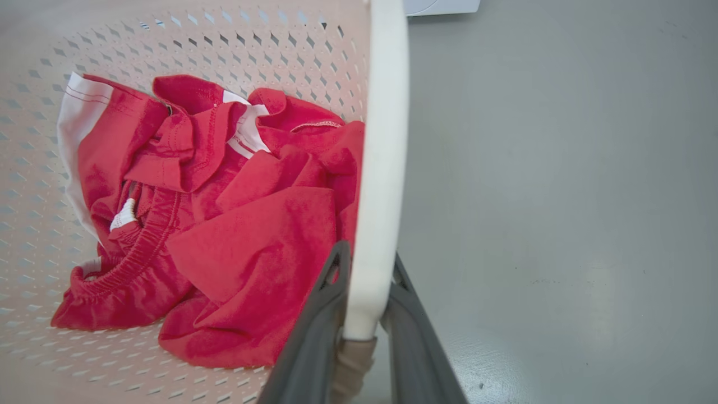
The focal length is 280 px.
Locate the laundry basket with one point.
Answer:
[314, 50]

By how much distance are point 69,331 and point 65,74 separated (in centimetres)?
16.9

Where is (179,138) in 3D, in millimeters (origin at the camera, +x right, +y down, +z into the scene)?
(-111, -54, 167)

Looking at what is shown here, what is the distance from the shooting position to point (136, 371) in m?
0.15

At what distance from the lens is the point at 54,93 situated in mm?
176

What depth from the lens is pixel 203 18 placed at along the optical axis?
14.2 cm

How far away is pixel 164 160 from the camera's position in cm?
16.9

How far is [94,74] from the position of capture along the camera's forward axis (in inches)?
7.04

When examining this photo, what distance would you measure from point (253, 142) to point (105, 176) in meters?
0.11

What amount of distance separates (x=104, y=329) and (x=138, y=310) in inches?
0.89

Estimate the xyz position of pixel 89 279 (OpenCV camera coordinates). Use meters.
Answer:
(-0.175, 0.034, 0.172)

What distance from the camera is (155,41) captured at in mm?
161

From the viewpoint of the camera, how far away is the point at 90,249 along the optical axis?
18.8 cm

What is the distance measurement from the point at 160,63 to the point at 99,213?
10.7 centimetres

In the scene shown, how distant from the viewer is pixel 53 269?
0.18 meters
